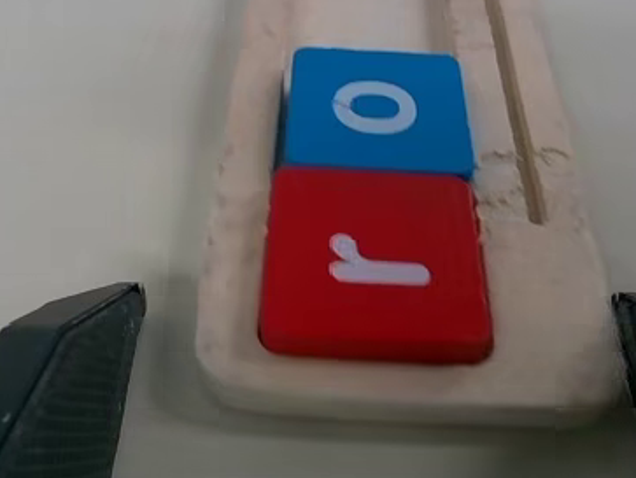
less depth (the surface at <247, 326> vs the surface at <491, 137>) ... the surface at <247, 326>
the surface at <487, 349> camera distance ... 9 centimetres
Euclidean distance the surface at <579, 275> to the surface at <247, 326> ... 5 centimetres
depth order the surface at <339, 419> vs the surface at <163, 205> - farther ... the surface at <163, 205>
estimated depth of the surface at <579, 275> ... 10 centimetres
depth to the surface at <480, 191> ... 11 centimetres
